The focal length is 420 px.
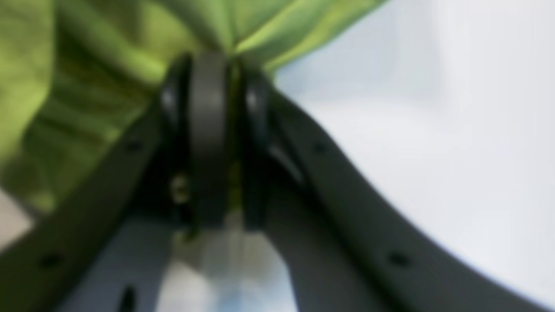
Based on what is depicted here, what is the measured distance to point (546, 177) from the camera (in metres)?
0.135

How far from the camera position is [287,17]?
0.368ft

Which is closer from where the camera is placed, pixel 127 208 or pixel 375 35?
pixel 127 208

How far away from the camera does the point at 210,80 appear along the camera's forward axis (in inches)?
3.72

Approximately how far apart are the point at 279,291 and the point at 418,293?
0.081m

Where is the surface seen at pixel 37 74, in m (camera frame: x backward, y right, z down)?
(-0.103, -0.063, -0.021)

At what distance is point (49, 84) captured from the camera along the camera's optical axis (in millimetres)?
104

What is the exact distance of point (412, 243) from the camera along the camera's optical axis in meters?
0.065

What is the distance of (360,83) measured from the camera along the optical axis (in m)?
0.129

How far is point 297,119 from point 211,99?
1.9cm

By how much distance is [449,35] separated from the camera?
13.0 cm

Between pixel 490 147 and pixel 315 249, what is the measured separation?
82mm

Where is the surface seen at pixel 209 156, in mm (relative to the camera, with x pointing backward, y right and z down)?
(-93, -15, 0)

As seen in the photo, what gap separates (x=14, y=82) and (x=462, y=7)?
130 millimetres

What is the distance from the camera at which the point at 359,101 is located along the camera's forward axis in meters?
0.130

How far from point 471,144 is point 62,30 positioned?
12.3cm

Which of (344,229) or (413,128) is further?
(413,128)

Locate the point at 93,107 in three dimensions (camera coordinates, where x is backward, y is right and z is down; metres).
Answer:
(-0.111, -0.051, -0.014)

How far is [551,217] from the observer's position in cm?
13.7

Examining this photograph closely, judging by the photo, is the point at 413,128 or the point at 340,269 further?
the point at 413,128

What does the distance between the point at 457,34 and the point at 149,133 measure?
0.097m
